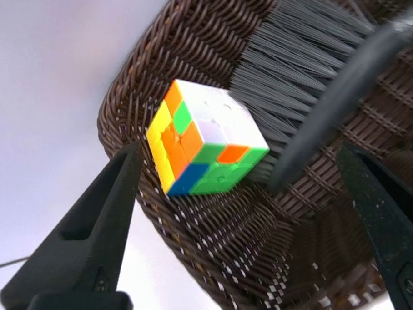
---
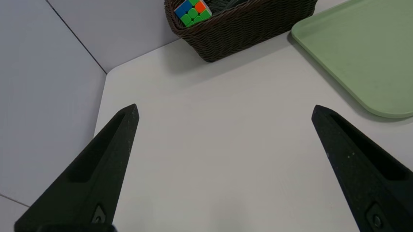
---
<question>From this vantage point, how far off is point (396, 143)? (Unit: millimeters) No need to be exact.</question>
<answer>257 mm</answer>
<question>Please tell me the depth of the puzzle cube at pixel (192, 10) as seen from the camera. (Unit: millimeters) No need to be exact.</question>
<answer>468 mm</answer>
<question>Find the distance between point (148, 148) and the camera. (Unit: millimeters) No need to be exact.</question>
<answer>381 mm</answer>
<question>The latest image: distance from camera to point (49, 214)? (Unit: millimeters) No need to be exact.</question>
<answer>62 mm</answer>
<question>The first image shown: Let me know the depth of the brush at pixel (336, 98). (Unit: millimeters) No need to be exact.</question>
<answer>165 mm</answer>
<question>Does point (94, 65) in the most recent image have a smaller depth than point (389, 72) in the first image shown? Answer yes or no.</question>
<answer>No</answer>
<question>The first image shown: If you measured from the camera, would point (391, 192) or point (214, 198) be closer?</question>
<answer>Point (391, 192)</answer>
